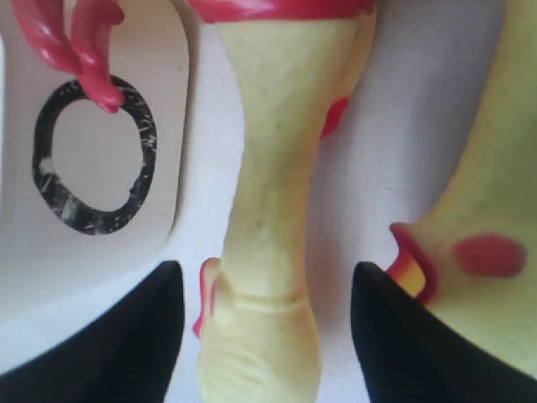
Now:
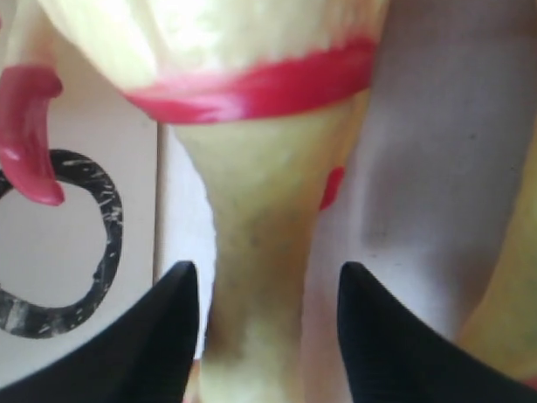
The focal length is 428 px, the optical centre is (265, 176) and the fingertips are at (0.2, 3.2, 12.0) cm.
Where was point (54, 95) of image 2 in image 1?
[117, 23]
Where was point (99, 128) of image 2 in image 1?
[144, 65]
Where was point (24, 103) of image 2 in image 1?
[96, 24]
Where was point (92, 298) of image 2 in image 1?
[127, 210]
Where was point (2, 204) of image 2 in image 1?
[66, 111]
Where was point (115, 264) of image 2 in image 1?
[147, 185]
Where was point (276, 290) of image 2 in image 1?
[291, 170]
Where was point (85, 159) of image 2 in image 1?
[131, 88]
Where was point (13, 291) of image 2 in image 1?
[69, 187]
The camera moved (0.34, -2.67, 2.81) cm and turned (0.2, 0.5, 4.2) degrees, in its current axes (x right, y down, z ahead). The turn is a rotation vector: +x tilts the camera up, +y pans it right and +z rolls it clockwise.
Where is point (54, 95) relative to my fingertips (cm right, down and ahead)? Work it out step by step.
Match in image 1: (117, 23)
Lens distortion: small
Corrected for the turn = (117, 23) rotated by (-0.2, -0.5, -4.2) degrees = (102, 36)
Shift in y = 36 - 95 = -59 px
Pixels from centre = 36 - 176 = -140 px
Depth = (focal length * move down - pixels from centre * move ahead) / shift = (428 * (-2.67) - (-140) * 2.81) / (-59) = (-1142.76 - (-393.4)) / (-59) = -749.36 / (-59) = 12.7 cm
Right of the camera = (x - centre x) * depth / focal length = (54 - 265) * 12.7 / 428 = -6.3 cm
Down from the camera = (y - centre y) * depth / focal length = (95 - 176) * 12.7 / 428 = -2.4 cm
Offset = (right, down, depth) - fingertips = (-6.3, -2.4, 12.7) - (0.2, 3.2, 12.0) = (-6.5, -5.6, 0.7) cm
Between the fingers? no
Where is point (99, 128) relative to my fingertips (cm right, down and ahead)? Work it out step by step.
Match in image 1: (144, 65)
Lens distortion: small
Corrected for the turn = (144, 65) rotated by (-0.2, -0.5, -4.2) degrees = (132, 76)
Shift in y = 76 - 128 = -52 px
Pixels from centre = 76 - 176 = -100 px
Depth = (focal length * move down - pixels from centre * move ahead) / shift = (428 * (-2.67) - (-100) * 2.81) / (-52) = (-1142.76 - (-281)) / (-52) = -861.76 / (-52) = 16.6 cm
Right of the camera = (x - centre x) * depth / focal length = (99 - 265) * 16.6 / 428 = -6.4 cm
Down from the camera = (y - centre y) * depth / focal length = (128 - 176) * 16.6 / 428 = -1.9 cm
Offset = (right, down, depth) - fingertips = (-6.4, -1.9, 16.6) - (0.2, 3.2, 12.0) = (-6.6, -5.1, 4.6) cm
Between the fingers? no
